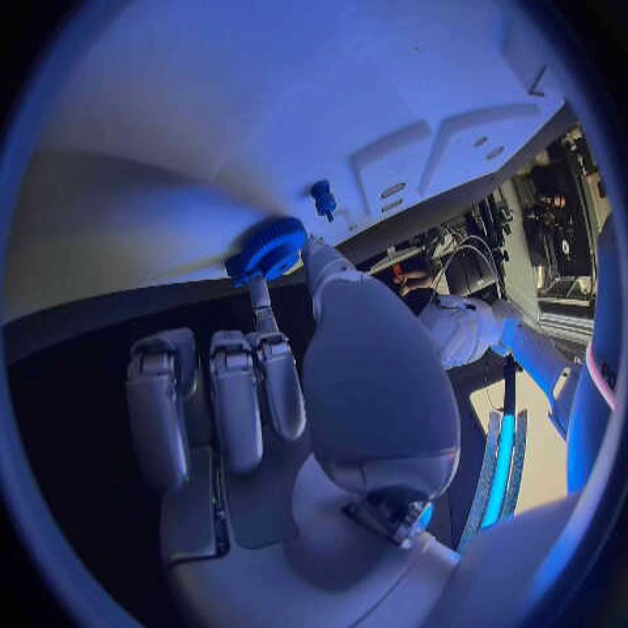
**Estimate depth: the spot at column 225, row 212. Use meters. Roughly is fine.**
0.09

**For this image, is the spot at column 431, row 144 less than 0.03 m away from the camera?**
no

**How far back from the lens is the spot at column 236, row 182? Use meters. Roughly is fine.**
0.07

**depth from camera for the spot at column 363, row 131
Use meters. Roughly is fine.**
0.07

